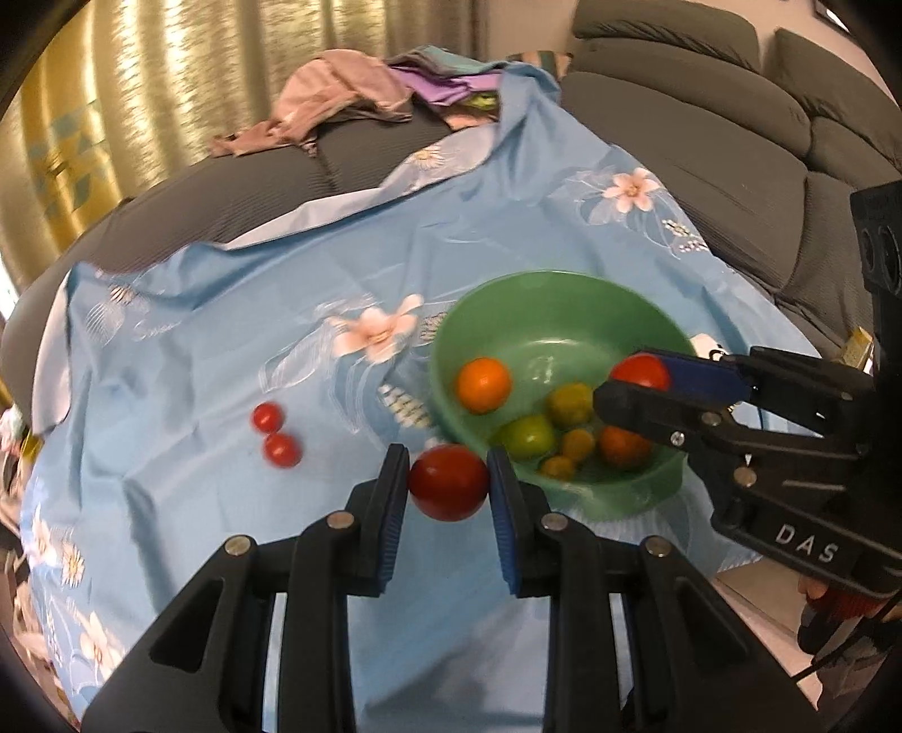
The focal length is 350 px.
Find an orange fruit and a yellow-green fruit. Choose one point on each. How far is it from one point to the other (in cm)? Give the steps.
Orange fruit: pixel (484, 385), depth: about 26.6 cm
Yellow-green fruit: pixel (570, 403), depth: about 25.6 cm
Offset in the image plane: about 6.8 cm
Depth offset = 26.6 - 25.6 = 1.0 cm
Total distance = sqrt(offset in the image plane^2 + depth offset^2) = sqrt(6.8^2 + 1.0^2) = 6.9 cm
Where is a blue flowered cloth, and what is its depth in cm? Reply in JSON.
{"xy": [225, 315], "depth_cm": 40.4}
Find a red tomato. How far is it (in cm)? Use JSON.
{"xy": [447, 481], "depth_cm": 10.7}
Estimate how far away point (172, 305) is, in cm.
39.7
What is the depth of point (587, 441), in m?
0.242
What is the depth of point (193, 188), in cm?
38.6
